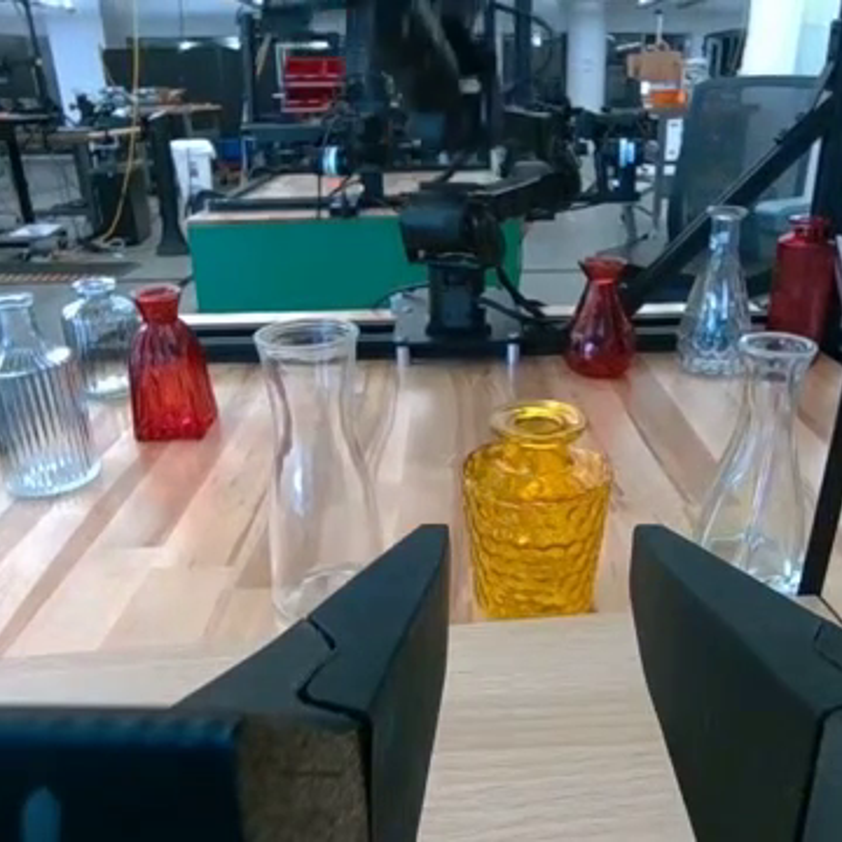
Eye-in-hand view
In the real world, how long is the red vase at (174, 398)?
A. 18.6 cm
B. 7.0 cm
C. 11.4 cm
D. 30.3 cm
C
Estimate the distance between the camera and the amber vase at (536, 480).
A. 21.4 cm
B. 89.9 cm
C. 34.5 cm
D. 55.7 cm
C
Let me know the depth of the red vase at (174, 398).
A. 57.5 cm
B. 81.3 cm
C. 28.8 cm
D. 40.7 cm
A
